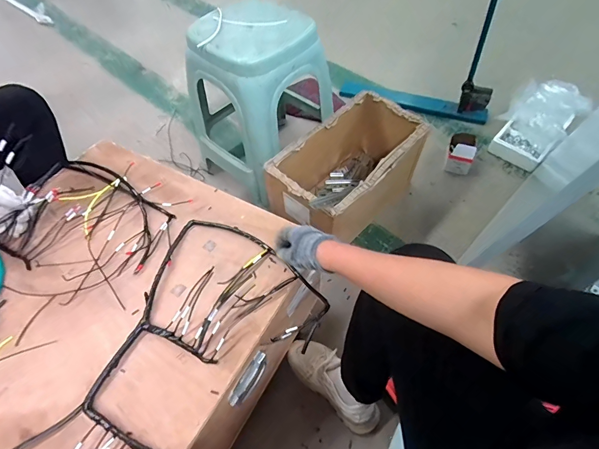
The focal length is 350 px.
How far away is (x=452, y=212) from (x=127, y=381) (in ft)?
3.39

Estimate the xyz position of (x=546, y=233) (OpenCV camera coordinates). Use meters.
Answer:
(0.760, 0.027, 1.062)

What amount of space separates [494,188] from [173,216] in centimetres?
104.8

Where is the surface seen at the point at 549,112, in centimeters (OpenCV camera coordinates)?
(89.3, -40.2, 124.1)

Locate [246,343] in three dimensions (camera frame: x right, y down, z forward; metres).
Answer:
(-0.092, 0.207, 0.605)

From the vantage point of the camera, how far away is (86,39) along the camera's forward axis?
182.7cm

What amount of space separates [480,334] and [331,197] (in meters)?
0.56

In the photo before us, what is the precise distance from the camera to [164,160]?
4.165ft

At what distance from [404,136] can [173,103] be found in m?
0.96

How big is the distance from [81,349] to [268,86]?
0.68 meters

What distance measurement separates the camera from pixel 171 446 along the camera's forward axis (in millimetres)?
524

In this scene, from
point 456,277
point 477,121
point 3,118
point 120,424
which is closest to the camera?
point 456,277

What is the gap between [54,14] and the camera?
1.93 metres

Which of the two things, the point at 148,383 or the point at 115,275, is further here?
the point at 115,275

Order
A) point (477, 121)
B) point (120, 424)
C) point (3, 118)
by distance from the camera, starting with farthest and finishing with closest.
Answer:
1. point (477, 121)
2. point (3, 118)
3. point (120, 424)

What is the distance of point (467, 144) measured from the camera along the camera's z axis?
1.17 m

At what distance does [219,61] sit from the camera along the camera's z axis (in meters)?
0.86

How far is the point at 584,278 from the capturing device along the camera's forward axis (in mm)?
1042

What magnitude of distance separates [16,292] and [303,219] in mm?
636

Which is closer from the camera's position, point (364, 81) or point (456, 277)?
point (456, 277)

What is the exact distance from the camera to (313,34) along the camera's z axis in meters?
0.88

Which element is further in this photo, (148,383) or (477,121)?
(477,121)

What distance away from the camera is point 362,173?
4.014 ft
